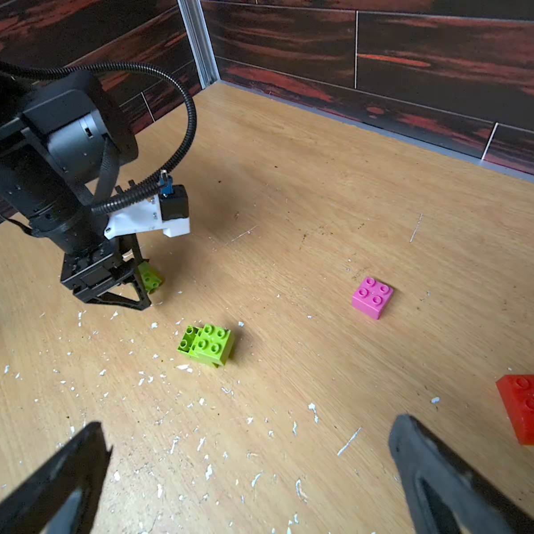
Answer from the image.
**Question:** In the camera's view, shifting the gripper which way, right or left, would widen the sideways gap to the red studded plastic brick near (533, 406)? Return JSON.
**Answer:** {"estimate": "left"}

**Question:** Suppose both were swapped for identical balls at the same spots. Which ball would appear larger, the lime green lego brick near (154, 281) or the red studded plastic brick near (533, 406)? Return JSON.
**Answer:** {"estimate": "the red studded plastic brick"}

**Question:** If the red studded plastic brick near (533, 406) were moved to the opposite side of the gripper, would it then be to the left of the gripper from the camera's view? Return JSON.
**Answer:** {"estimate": "yes"}

**Question:** If the camera panned left, would the pink studded plastic brick near (370, 297)'s distance from the centre of the view grow? Return JSON.
**Answer:** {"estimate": "yes"}

**Question:** If this photo were printed across a two-page spread, which page would the pink studded plastic brick near (370, 297) be on, left or right? Return JSON.
**Answer:** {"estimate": "right"}

**Question:** To measure how far the lime green lego brick near (154, 281) is from the gripper, holding the tape's zero end at the gripper, which way would the tape run as seen from the camera, left or right? Return JSON.
**Answer:** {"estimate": "left"}

